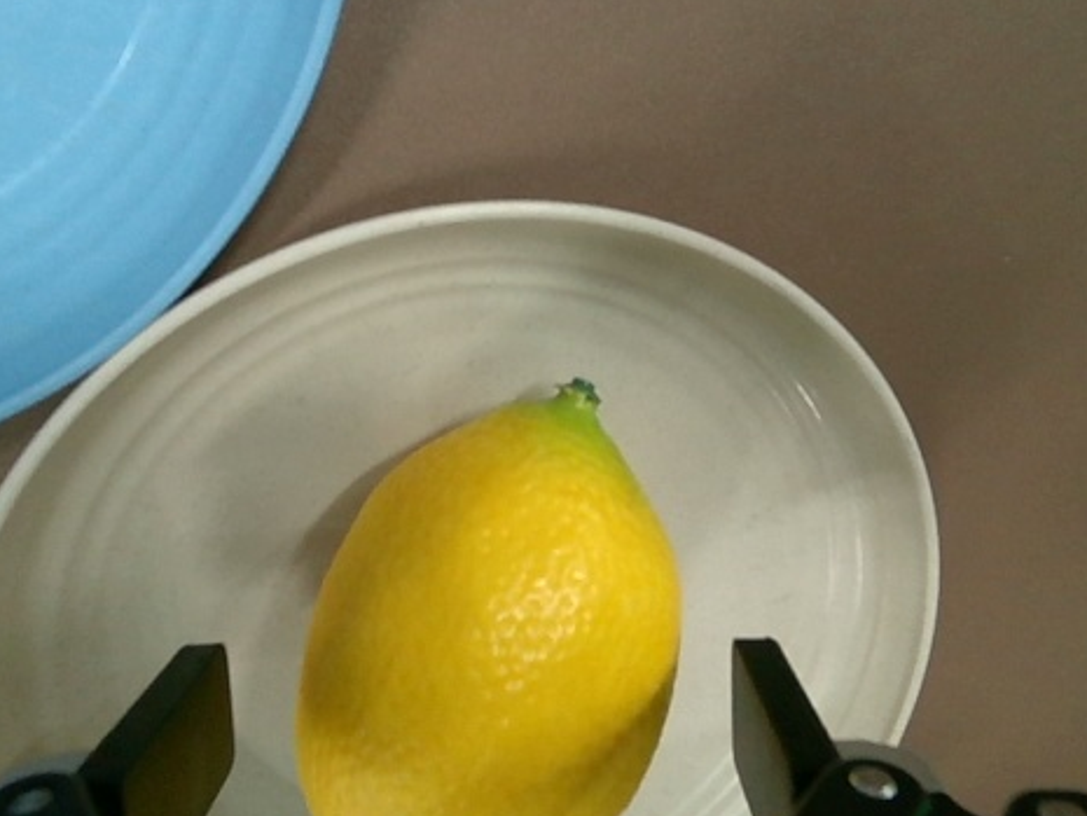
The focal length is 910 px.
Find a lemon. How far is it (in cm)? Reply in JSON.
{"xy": [492, 646], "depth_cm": 13.1}
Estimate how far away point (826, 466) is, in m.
0.189
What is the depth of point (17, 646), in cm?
15.8
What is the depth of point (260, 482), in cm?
17.0
